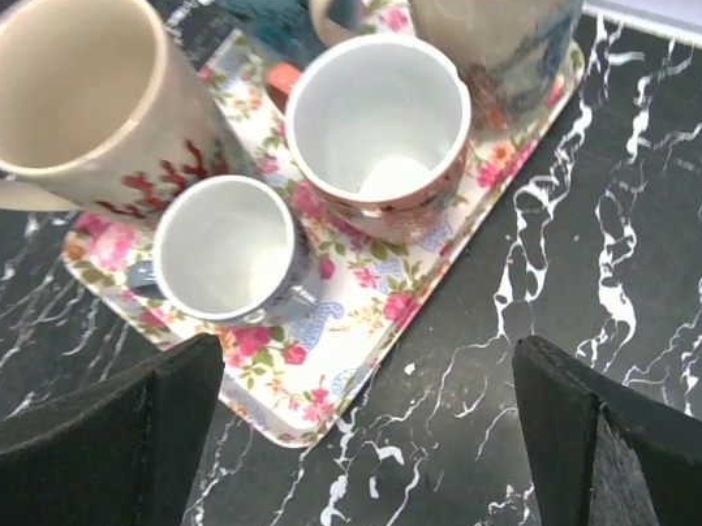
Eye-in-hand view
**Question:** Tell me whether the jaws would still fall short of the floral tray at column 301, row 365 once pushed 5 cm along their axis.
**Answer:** yes

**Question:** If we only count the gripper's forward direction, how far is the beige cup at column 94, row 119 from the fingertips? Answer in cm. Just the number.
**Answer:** 15.9

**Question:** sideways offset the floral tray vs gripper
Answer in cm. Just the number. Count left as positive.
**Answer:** 4.4

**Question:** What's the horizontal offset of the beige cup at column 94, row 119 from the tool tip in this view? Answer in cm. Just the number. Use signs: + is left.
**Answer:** 13.8

